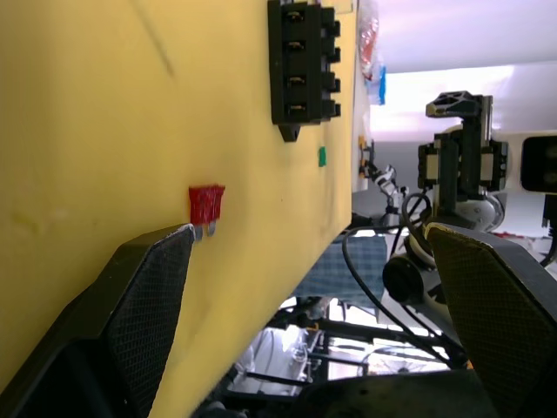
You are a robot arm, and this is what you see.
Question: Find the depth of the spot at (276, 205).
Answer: 19.8 centimeters

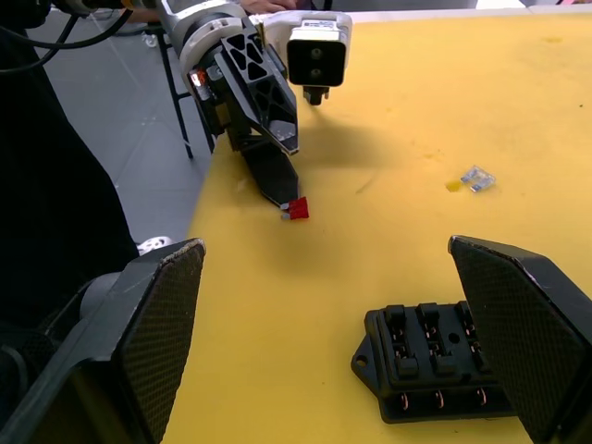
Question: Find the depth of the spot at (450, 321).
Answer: 16.2 centimeters

